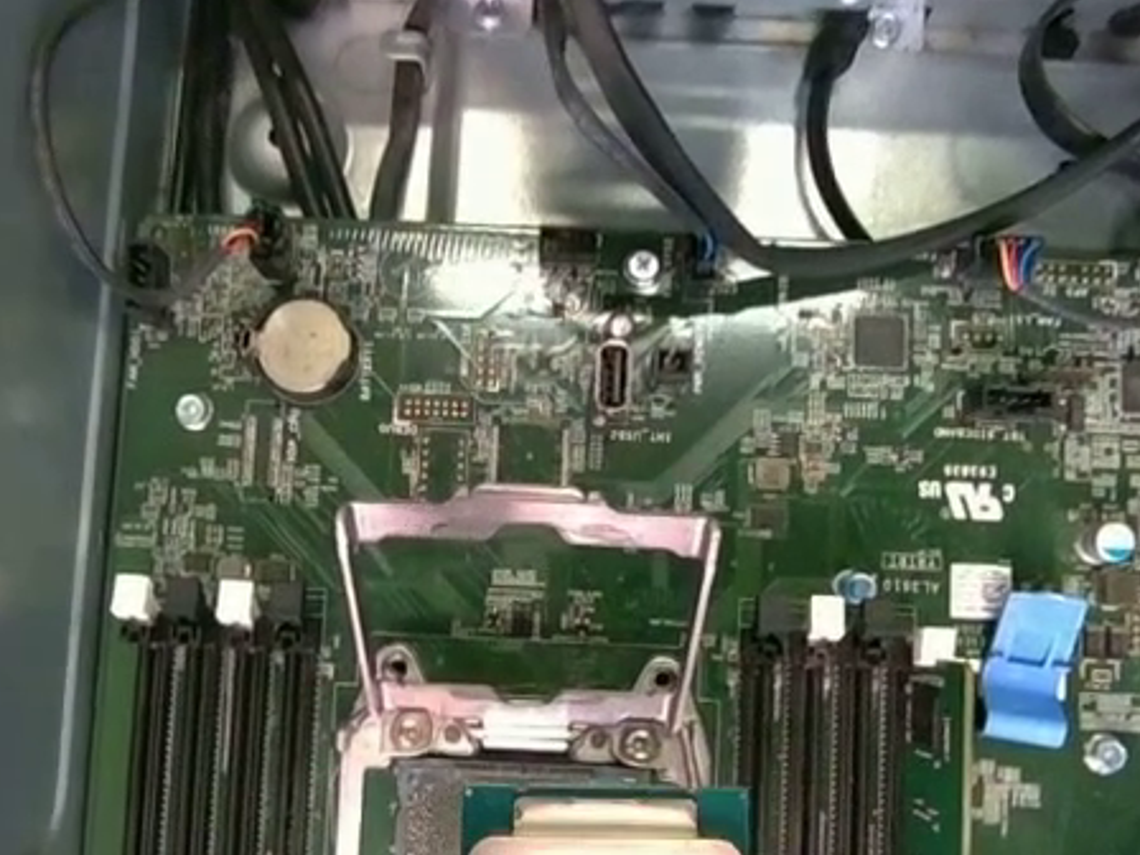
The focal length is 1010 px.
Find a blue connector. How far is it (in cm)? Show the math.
Position in the image: (1026, 667)
Edges: (1018, 741), (1042, 593)
Size in pixels = √((1042 − 1018)² + (741 − 593)²) = 150 px
Real size ≈ 3.0 cm
Depth = focal length × real size / size in pixels = 1010 × 3.0 / 150 = 20.2 cm
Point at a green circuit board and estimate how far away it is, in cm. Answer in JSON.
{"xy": [924, 438], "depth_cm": 21.5}
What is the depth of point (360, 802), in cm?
20.6
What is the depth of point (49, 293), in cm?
18.9
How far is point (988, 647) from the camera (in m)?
0.21
